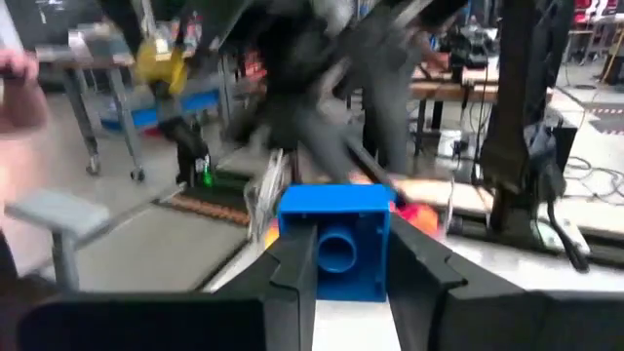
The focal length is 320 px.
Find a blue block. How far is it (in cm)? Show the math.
Location: (347, 209)
Endpoints: (333, 300), (336, 185)
Size in the image = √((336 − 333)² + (300 − 185)²) = 115 px
Actual size ≈ 3.5 cm
Distance from the camera = focal length × actual size / size in the image = 320 × 3.5 / 115 = 9.7 cm
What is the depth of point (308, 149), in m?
0.195
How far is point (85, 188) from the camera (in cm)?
237.2
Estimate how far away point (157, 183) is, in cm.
239.7
